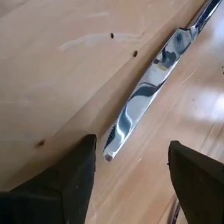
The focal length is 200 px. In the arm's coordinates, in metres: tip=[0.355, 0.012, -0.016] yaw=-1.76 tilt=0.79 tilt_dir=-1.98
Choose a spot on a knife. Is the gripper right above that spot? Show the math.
Knife: pixel (145, 100)
Going straight down, the gripper lands at: (117, 141)
Offset right in the picture ≈ 0.023 m
Offset up in the picture ≈ 0.019 m
Picture right, in the arm's axes = (cos(yaw), sin(yaw)) = (cos(-1.76), sin(-1.76)) = (-0.188, -0.982)
Picture up, in the arm's axes = (-sin(yaw), cos(yaw)) = (0.982, -0.188)
Move = offset right × picture right + offset up × picture up = 0.023 × (-0.188, -0.982) + 0.019 × (0.982, -0.188) = (0.014, -0.026) m
New position = tip + move = (0.355, 0.012) + (0.014, -0.026) = (0.369, -0.014) m
Distance to move = √(0.014² + (-0.026)²) = 0.030 m
Lined up (within 0.02 m)? 0.030 ≥ 0.02, so no
